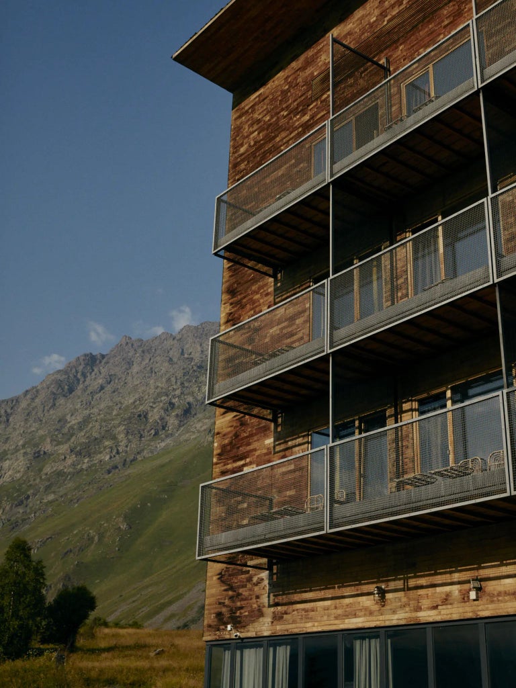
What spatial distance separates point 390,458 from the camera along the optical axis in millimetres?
12914

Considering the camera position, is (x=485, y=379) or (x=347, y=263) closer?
(x=485, y=379)

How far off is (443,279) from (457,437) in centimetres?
269

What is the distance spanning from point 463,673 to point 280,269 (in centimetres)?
1036

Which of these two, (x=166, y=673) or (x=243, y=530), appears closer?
(x=243, y=530)

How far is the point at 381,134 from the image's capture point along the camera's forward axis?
52.7ft

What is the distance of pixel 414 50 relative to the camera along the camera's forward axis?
1770cm

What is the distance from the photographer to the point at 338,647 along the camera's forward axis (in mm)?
14172

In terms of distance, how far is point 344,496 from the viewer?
44.9 feet

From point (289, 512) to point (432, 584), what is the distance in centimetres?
280

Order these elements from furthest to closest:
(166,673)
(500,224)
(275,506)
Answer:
(166,673)
(275,506)
(500,224)

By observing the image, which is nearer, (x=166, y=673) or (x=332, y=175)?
(x=332, y=175)

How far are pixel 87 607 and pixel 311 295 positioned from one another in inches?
1885

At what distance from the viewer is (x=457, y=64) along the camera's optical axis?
579 inches

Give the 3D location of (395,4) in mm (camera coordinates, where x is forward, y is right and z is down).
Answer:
(18594, 3102, -7667)

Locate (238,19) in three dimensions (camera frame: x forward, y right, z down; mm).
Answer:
(21516, -518, -8486)

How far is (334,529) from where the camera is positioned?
13.2 meters

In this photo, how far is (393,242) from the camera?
16.5m

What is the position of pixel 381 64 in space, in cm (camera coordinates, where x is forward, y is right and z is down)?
(1820, 272, -617)

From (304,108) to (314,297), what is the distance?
21.7 feet

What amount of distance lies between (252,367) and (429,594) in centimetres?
601

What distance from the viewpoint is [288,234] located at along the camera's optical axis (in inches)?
728

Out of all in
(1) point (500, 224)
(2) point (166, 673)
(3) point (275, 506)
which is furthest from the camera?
(2) point (166, 673)
